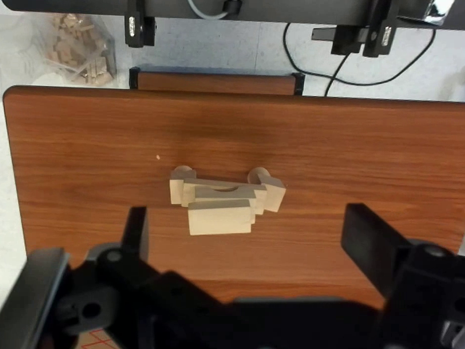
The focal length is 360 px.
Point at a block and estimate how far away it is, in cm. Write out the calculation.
Location: (217, 217)
Opposite edges: (188, 219), (251, 215)
Span in the image = sqrt((251 - 188)^2 + (219 - 215)^2) = 63 px
Actual span: about 6.1 cm
Distance = focal length * actual span / span in the image = 360 * 6.1 / 63 = 34.9 cm
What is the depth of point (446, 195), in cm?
45.8
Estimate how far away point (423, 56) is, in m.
1.070
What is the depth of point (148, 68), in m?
1.142
